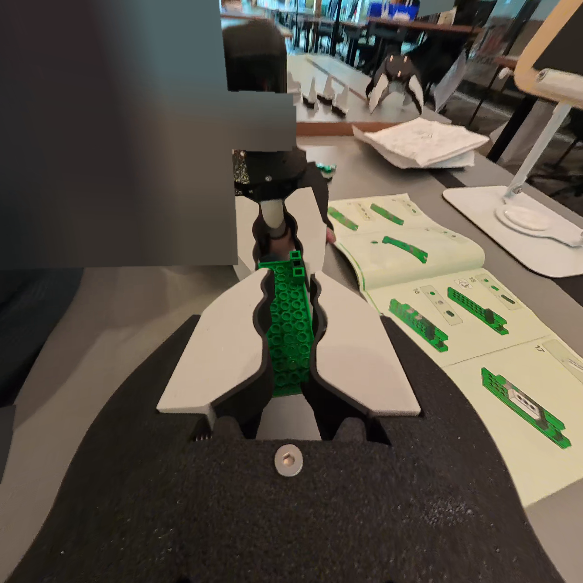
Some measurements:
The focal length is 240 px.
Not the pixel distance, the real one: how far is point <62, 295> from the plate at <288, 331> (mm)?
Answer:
237
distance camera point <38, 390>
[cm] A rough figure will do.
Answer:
19
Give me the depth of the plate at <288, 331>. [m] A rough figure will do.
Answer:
0.15
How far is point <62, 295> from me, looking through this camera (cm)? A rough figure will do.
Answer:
24
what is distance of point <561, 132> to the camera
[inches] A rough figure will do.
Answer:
115
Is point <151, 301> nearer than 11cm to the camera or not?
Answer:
no
